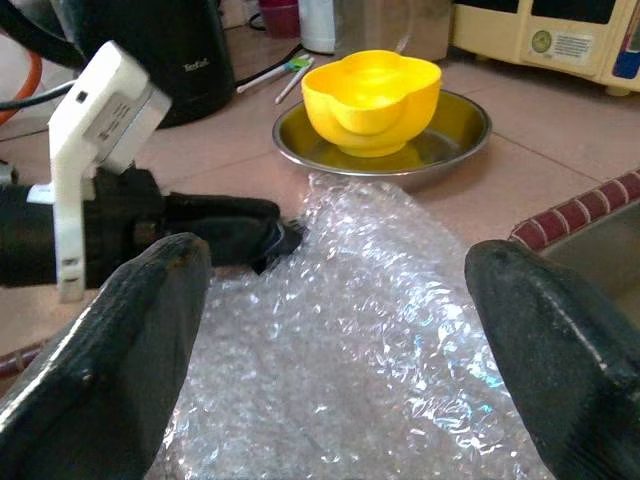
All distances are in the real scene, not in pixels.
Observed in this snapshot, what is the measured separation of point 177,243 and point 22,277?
137mm

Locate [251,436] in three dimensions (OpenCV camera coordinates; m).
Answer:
(-0.025, 0.071, 0.141)

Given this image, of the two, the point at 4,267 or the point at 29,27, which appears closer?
the point at 4,267

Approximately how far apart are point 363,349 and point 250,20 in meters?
0.777

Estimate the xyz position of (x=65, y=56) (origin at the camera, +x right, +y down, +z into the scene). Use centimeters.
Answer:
(-24.3, -17.0, 38.0)

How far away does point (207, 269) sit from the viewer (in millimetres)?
99

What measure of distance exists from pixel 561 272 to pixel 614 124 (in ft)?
1.131

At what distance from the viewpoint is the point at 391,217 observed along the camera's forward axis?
194mm

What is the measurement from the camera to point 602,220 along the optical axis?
10.42 inches

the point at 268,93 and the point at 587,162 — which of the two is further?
the point at 268,93

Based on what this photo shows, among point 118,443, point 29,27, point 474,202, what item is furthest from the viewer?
point 29,27

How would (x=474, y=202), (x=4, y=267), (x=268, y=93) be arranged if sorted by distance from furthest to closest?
(x=268, y=93), (x=474, y=202), (x=4, y=267)

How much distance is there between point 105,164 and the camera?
193 mm

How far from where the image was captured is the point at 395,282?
167mm

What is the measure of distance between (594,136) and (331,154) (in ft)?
0.700

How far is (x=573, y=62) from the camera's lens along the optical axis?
1.176 ft

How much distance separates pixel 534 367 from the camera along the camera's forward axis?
72mm

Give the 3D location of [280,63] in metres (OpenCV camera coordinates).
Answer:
(-0.055, -0.234, 0.546)

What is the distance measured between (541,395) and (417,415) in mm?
67

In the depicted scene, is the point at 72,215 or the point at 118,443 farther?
the point at 72,215

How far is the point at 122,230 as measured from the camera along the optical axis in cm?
18.5

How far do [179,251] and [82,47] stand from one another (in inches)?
15.21

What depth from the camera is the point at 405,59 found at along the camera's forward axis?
1.106 ft
